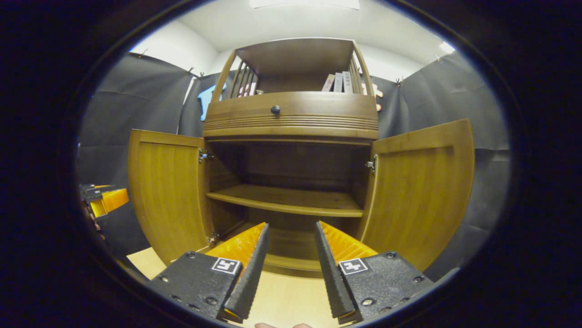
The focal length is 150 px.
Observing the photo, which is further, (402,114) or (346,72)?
(402,114)

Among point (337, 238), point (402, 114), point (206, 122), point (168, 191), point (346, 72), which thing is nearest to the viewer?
point (337, 238)

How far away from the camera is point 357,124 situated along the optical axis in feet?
1.095

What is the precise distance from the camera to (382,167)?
0.968 feet

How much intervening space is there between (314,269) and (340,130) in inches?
22.52

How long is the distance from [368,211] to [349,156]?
0.400m

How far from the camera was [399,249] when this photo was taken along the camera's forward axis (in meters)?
0.171

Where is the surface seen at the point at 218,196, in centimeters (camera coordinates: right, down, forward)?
(-25.0, 11.1, 44.5)

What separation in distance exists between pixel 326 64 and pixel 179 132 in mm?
1130

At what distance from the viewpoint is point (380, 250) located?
23.5 centimetres

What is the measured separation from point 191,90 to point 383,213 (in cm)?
149.6

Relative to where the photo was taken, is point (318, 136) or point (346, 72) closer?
point (318, 136)

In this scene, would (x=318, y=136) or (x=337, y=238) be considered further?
(x=318, y=136)

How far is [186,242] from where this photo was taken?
0.329m

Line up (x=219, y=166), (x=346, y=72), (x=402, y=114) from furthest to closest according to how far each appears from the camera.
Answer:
(x=402, y=114), (x=346, y=72), (x=219, y=166)

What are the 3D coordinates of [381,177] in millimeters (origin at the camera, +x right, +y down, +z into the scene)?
(211, 27, 297)

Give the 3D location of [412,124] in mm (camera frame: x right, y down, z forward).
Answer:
(976, -398, 841)

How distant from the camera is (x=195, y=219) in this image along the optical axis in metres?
0.390

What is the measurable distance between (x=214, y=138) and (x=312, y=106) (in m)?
0.317

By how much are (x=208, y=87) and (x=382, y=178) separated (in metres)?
1.290

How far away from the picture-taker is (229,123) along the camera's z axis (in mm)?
395

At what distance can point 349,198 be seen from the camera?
0.536m

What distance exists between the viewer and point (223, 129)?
15.66 inches
